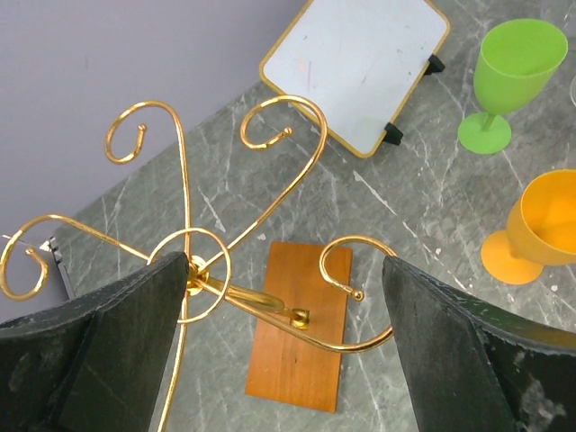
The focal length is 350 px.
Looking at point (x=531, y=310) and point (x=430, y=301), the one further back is point (x=531, y=310).
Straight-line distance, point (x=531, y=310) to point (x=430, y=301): 17.1 inches.
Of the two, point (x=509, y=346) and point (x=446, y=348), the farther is point (x=446, y=348).
